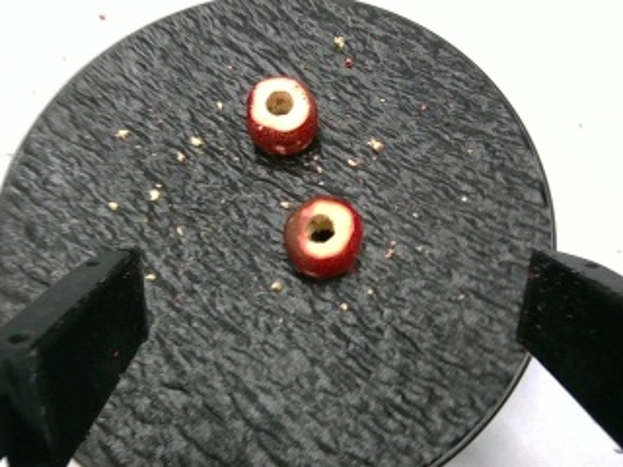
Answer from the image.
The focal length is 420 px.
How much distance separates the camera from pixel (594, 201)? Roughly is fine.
18 centimeters.
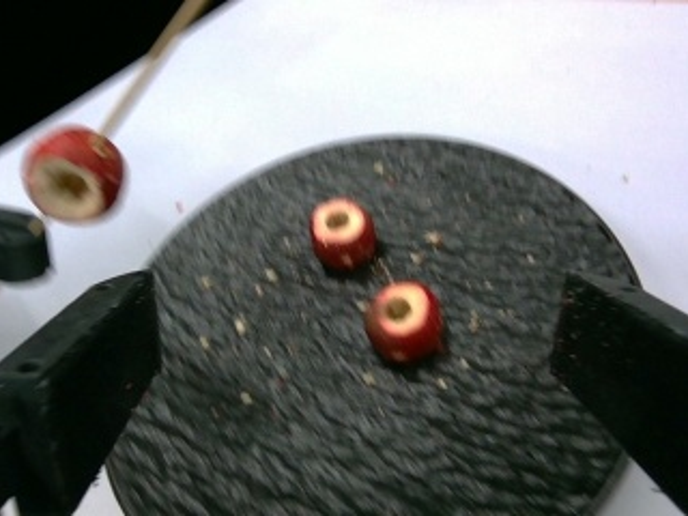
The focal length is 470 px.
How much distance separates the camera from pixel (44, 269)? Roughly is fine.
17 centimeters.
